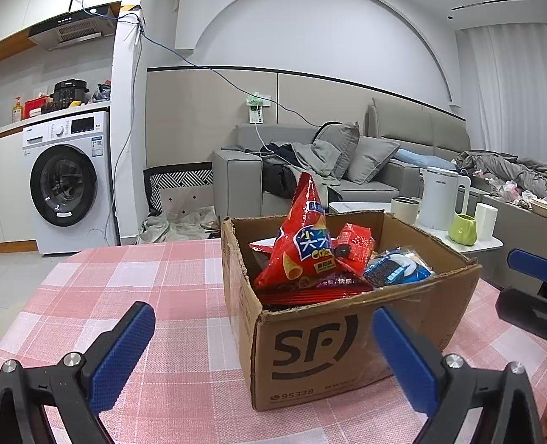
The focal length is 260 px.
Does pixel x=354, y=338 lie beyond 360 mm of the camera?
no

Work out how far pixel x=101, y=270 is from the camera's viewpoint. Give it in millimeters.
348 mm

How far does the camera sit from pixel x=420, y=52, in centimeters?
230.8 cm

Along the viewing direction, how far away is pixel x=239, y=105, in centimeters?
190.3 cm

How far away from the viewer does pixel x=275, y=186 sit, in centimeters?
134.8 cm

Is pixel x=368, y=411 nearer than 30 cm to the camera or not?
yes

